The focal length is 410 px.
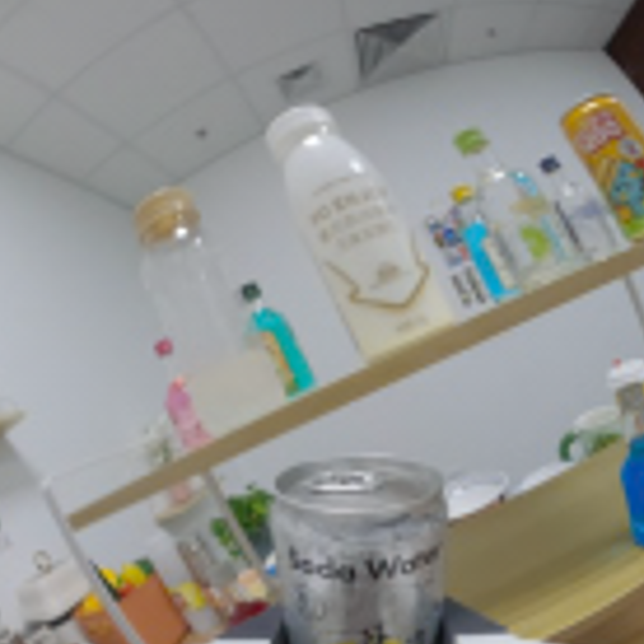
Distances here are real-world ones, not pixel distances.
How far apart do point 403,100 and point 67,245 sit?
6.285 feet

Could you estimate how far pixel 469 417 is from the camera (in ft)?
6.19

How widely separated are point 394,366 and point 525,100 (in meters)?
2.64

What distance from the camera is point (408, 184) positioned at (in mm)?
2055

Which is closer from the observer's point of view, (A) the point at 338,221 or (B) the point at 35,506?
(A) the point at 338,221

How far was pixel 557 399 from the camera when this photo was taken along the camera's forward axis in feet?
5.96

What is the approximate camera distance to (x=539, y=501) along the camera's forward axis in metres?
0.29

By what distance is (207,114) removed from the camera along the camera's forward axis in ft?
6.06

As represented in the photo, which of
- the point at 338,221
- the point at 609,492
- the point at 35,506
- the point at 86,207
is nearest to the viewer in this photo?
the point at 338,221

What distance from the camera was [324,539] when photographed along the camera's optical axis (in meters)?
0.08

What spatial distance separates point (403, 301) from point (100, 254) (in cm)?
196.3

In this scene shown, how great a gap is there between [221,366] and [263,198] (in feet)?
6.98

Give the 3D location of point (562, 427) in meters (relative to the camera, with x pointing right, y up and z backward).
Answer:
(1.244, -0.496, -1.799)

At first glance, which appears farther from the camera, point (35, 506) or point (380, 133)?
point (380, 133)

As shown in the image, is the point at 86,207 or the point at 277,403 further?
the point at 86,207

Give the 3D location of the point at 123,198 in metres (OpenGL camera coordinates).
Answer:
(-1.156, 0.778, -2.122)

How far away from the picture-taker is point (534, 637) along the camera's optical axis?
14.3cm

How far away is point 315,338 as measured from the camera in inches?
80.86

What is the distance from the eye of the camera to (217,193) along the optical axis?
2.24 m

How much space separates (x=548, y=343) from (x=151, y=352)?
1.96 metres

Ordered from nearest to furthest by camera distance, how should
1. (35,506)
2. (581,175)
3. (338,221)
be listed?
(338,221), (35,506), (581,175)

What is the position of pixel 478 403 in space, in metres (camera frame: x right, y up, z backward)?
(0.773, -0.386, -1.887)

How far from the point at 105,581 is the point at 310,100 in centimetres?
234.9
